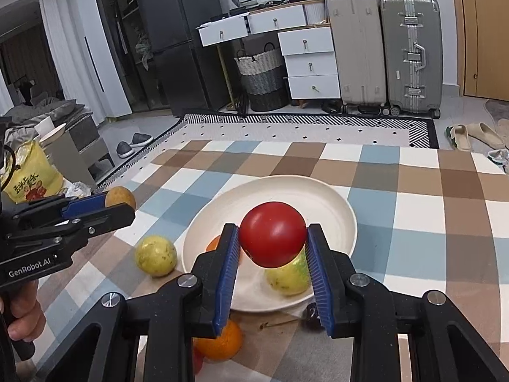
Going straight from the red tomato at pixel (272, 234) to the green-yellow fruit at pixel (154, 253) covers 20.8 cm.
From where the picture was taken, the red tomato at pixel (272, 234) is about 11.0 cm away.
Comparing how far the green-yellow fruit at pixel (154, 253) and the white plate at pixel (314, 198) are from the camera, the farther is the white plate.
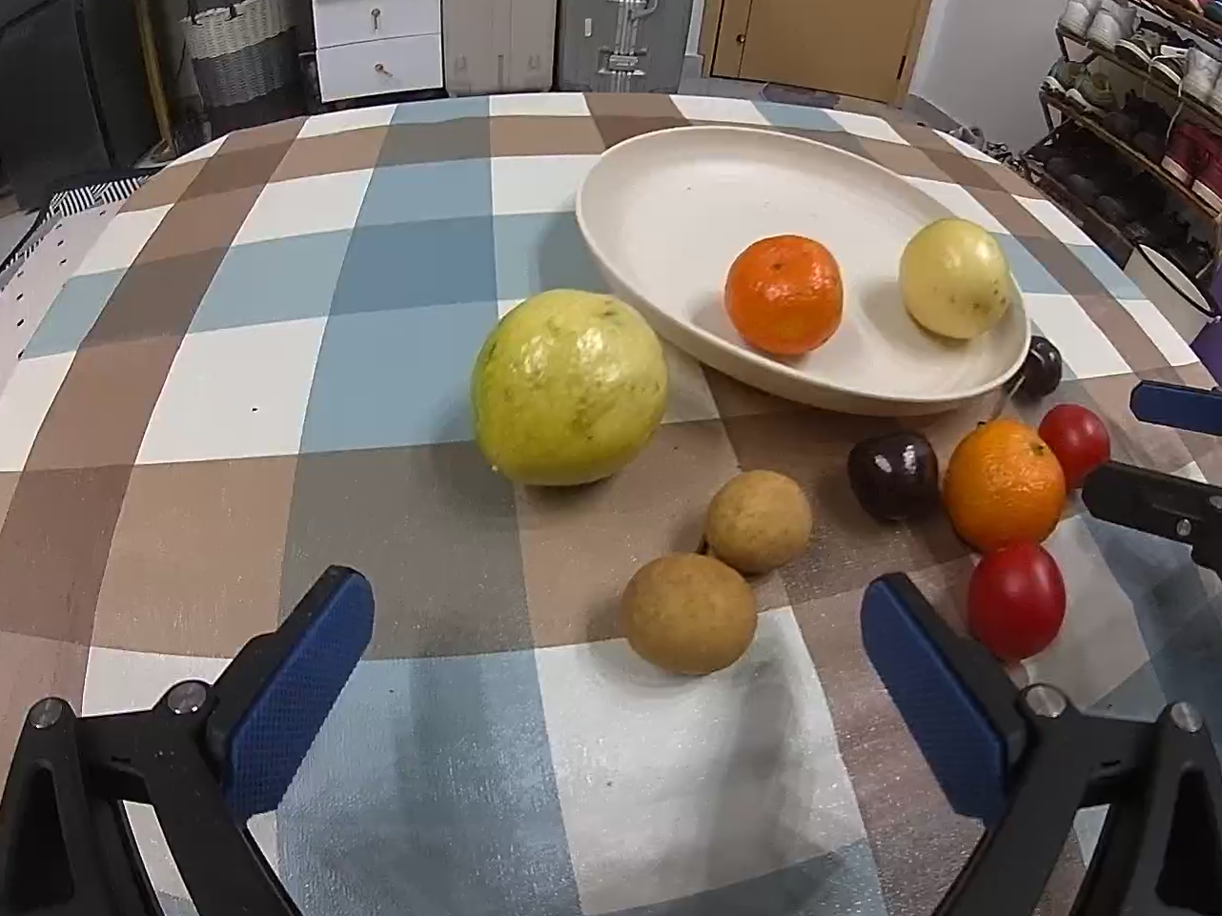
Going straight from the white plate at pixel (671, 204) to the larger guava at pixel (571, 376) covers 16.5 cm.
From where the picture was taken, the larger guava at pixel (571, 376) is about 13.0 cm away.
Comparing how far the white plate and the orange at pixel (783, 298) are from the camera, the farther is the white plate.
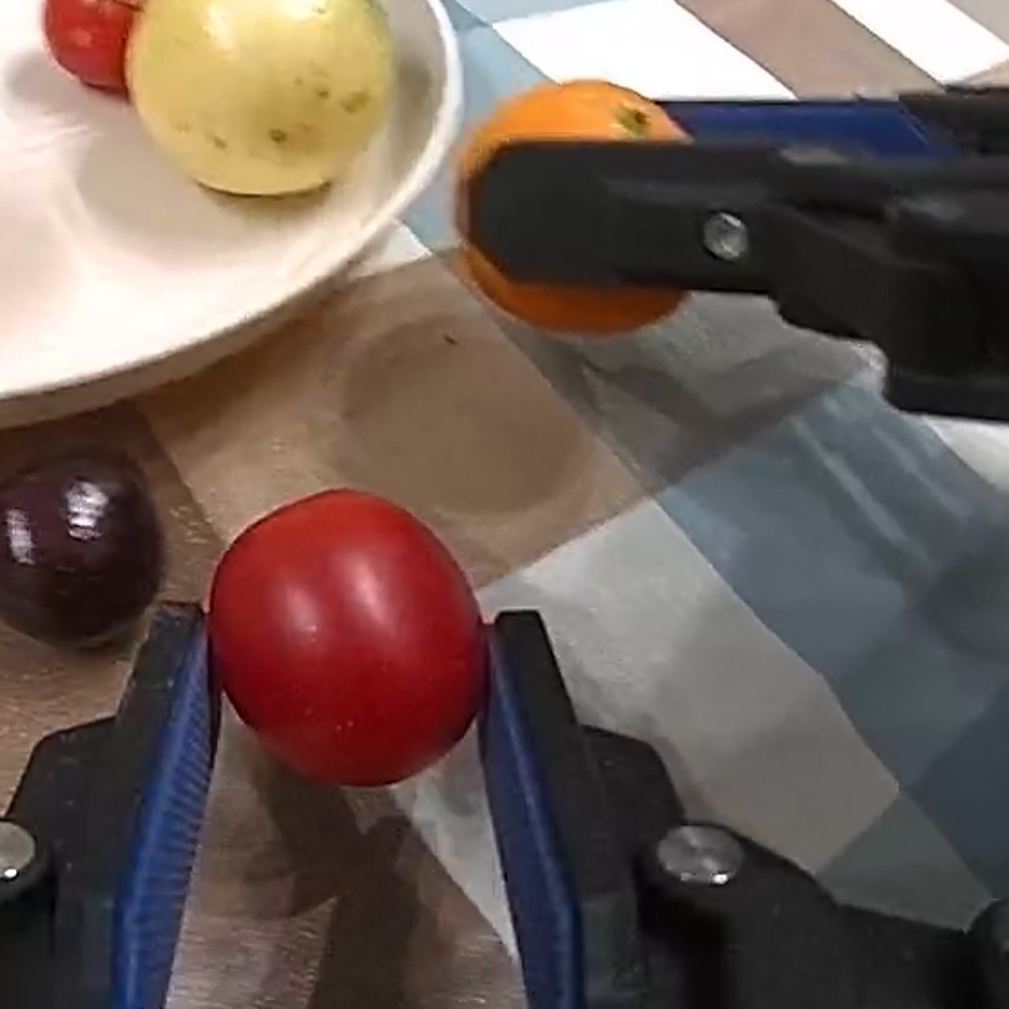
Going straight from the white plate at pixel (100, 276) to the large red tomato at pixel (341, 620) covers 10.4 cm.
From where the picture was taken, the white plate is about 19.4 cm away.
